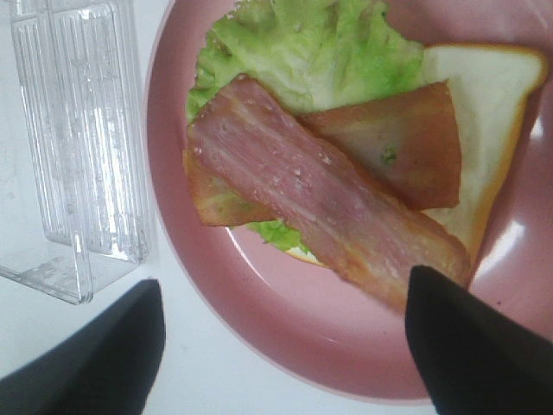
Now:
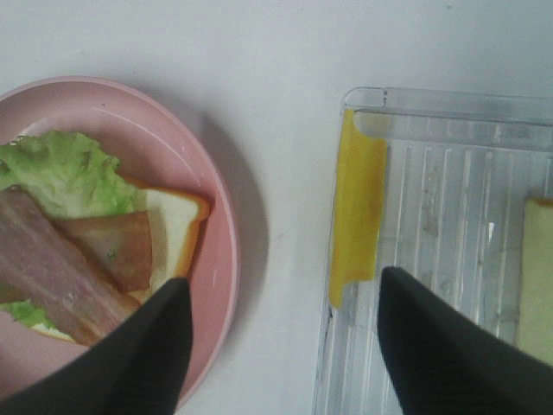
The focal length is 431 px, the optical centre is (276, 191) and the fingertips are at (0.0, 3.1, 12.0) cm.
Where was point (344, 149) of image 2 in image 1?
out of view
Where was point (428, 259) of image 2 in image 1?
out of view
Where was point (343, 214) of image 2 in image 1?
out of view
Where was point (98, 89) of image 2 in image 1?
out of view
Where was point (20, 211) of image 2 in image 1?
[253, 107]
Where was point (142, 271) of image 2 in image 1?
[445, 179]
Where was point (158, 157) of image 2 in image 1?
[440, 1]
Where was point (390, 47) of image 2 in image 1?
out of view
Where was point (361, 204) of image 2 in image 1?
out of view
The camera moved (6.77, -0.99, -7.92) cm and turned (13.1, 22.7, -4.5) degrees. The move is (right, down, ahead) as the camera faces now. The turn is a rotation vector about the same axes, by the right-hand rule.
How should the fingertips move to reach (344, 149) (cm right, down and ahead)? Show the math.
Match in image 1: out of view, so can't triangulate
Estimated depth ≈ 18.9 cm
Right of the camera = (x - centre x) × depth / focal length = (344 - 276) × 18.9 / 431 = 3.0 cm
Down from the camera = (y - centre y) × depth / focal length = (149 - 191) × 18.9 / 431 = -1.8 cm
Offset = (right, down, depth) - fingertips = (3.0, -1.8, 18.9) - (0.0, 3.1, 12.0) = (3.0, -4.9, 6.9) cm
Is that point where the fingertips would close? no
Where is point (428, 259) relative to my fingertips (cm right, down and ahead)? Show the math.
Match in image 1: out of view, so can't triangulate
Estimated depth ≈ 24.8 cm
Right of the camera = (x - centre x) × depth / focal length = (428 - 276) × 24.8 / 431 = 8.7 cm
Down from the camera = (y - centre y) × depth / focal length = (259 - 191) × 24.8 / 431 = 3.9 cm
Offset = (right, down, depth) - fingertips = (8.7, 3.9, 24.8) - (0.0, 3.1, 12.0) = (8.7, 0.8, 12.8) cm
Is that point where the fingertips would close? no
